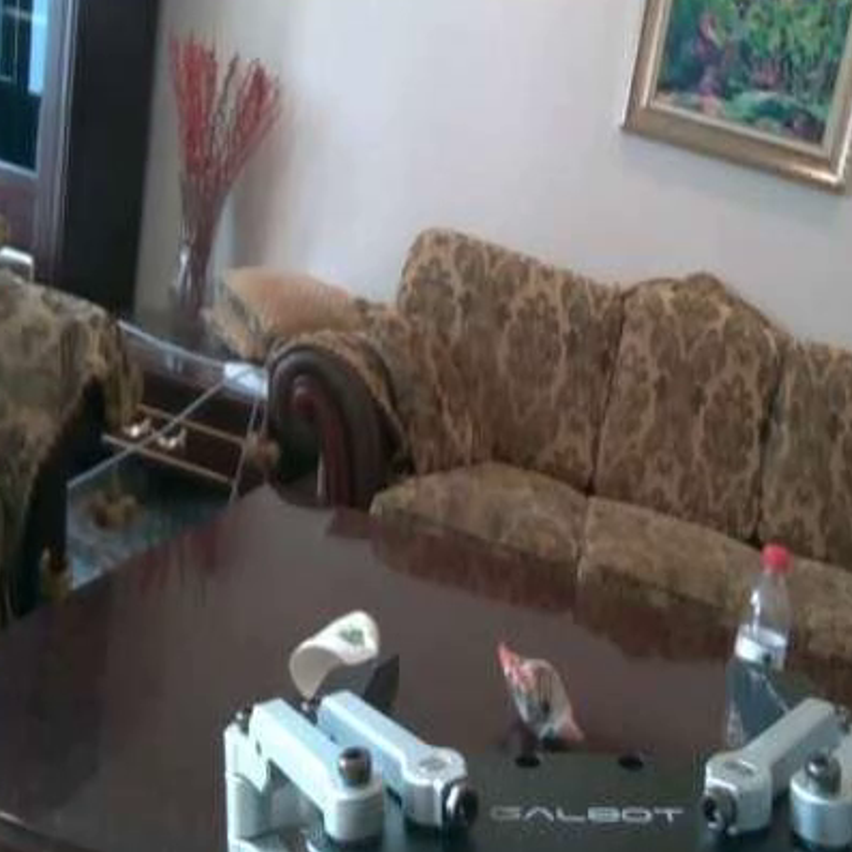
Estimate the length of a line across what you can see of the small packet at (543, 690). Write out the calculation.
True size ~ 7.1 cm
Edges: (513, 702), (563, 683)
Size in the image = sqrt((563 - 513)**2 + (702 - 683)**2) = 53 px
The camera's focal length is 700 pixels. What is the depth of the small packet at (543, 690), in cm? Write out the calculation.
Depth = focal length * true size / size in the image = 700 * 7.1 / 53 = 93.8 cm
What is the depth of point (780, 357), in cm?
229.5
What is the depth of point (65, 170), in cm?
238.0
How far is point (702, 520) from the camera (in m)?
2.236
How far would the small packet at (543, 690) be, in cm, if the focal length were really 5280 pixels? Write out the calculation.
Depth = focal length * true size / size in the image = 5280 * 7.1 / 53 = 707.3 cm
